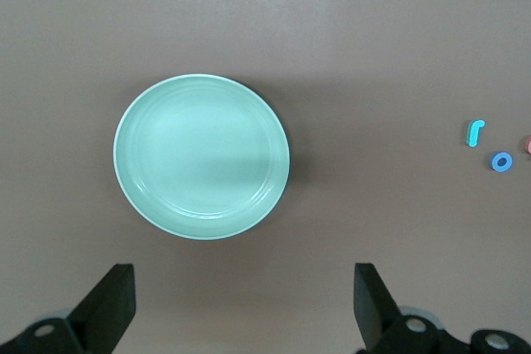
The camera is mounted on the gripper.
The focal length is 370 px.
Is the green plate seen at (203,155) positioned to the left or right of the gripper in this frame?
Looks like left.

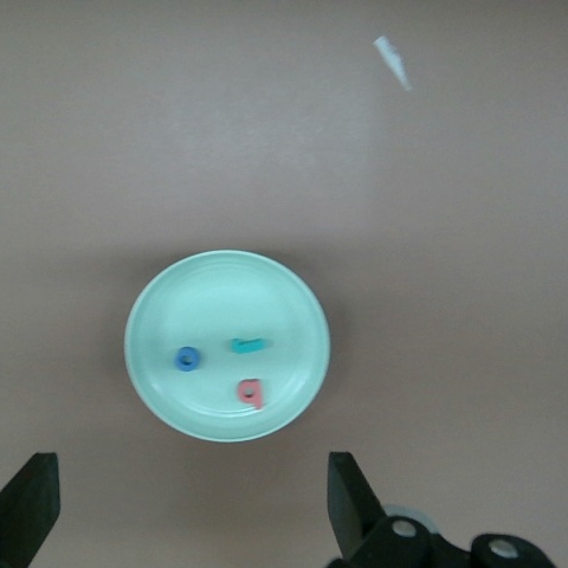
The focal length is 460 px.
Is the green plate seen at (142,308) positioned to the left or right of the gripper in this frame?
Looks like left.

